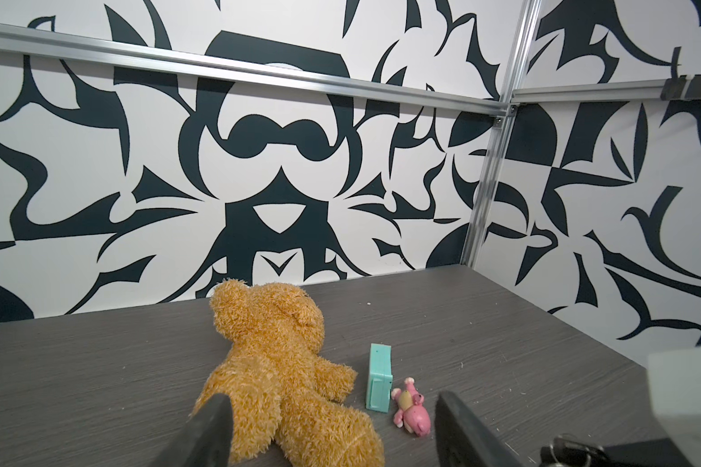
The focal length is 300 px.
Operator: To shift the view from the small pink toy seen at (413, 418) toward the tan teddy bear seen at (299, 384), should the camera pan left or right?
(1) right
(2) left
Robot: 2
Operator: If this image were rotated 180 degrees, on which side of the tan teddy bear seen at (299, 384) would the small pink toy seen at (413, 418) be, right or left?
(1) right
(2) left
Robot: 2
